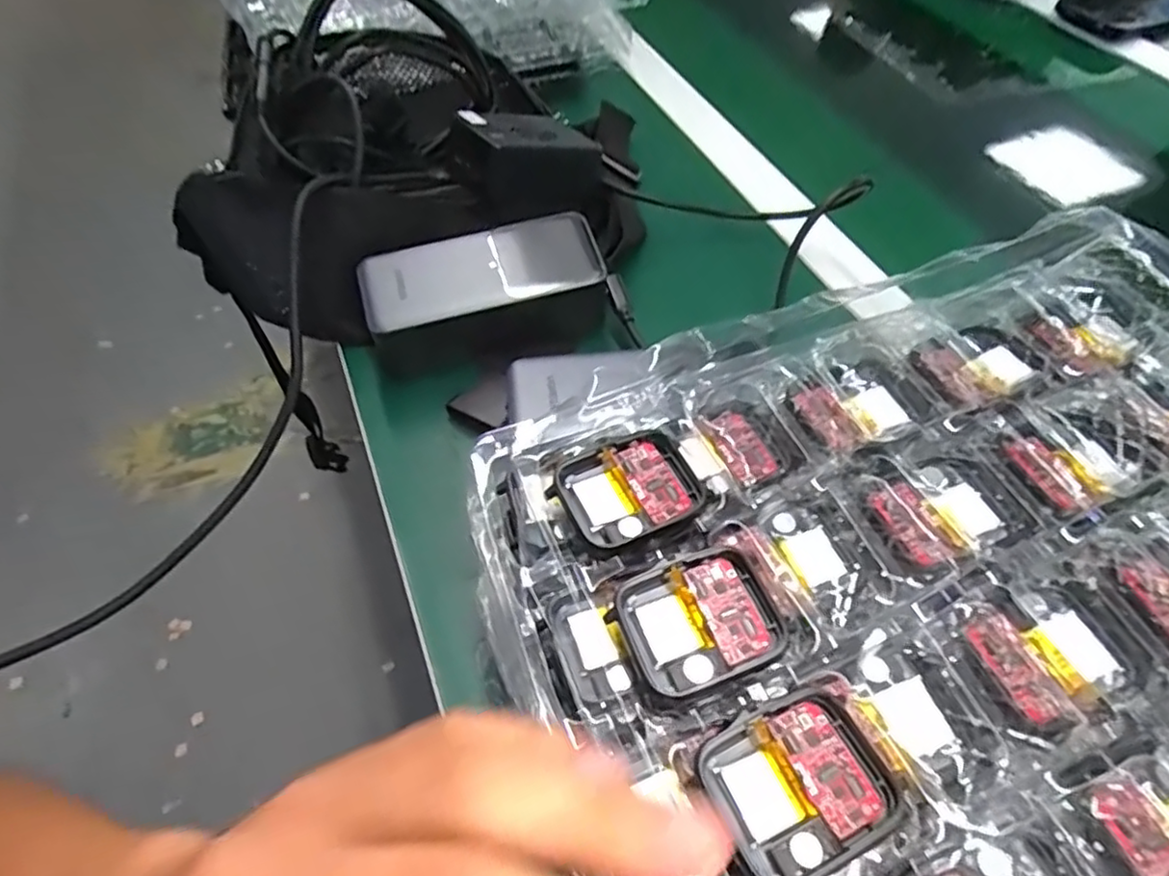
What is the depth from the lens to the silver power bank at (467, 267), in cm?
37.7
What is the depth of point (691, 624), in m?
0.19
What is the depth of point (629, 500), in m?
0.22
